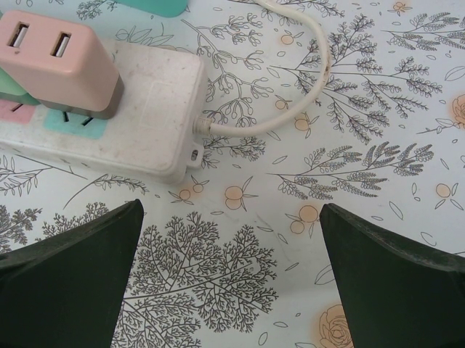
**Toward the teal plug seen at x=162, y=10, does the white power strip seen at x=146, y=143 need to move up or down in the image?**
Up.

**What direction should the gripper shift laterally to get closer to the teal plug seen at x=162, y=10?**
Left.

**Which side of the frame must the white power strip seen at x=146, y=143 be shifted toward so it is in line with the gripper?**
Right.

